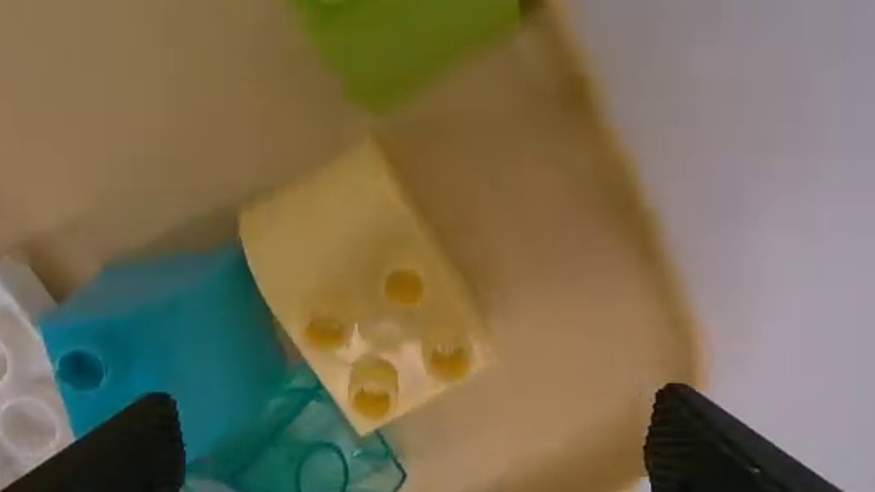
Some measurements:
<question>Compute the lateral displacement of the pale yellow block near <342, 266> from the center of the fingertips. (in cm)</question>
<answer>left: 1.4</answer>
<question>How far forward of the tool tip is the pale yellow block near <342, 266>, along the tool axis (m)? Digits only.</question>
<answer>0.033</answer>
